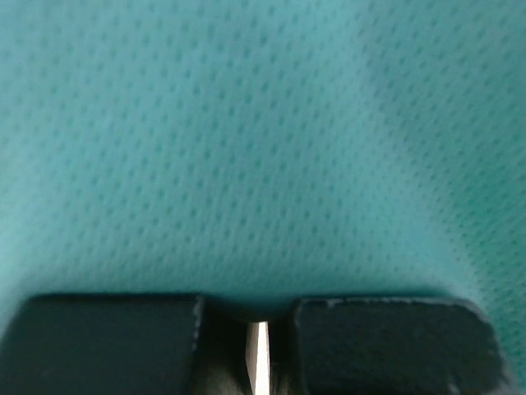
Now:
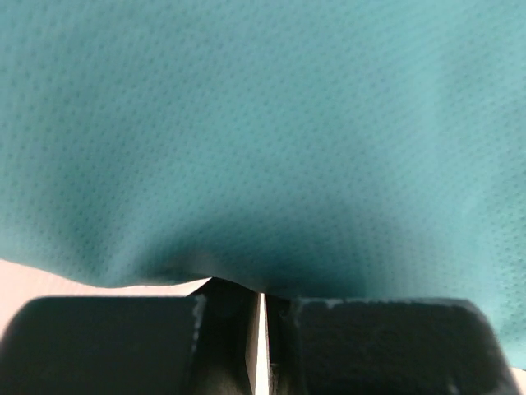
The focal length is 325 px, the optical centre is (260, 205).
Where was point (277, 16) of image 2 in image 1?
out of view
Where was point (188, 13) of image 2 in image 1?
out of view
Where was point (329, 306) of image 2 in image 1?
on the gripper
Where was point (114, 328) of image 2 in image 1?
on the gripper
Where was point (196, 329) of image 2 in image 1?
on the gripper
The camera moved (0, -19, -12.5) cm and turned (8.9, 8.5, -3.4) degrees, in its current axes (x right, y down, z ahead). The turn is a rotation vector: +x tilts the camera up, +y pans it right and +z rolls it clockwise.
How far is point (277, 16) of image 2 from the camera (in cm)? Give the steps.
Match in image 1: out of view, so can't triangulate
Depth by eye ≈ 7.1 cm
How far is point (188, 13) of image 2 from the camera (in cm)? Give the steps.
Match in image 1: out of view, so can't triangulate
Depth by eye ≈ 7.1 cm
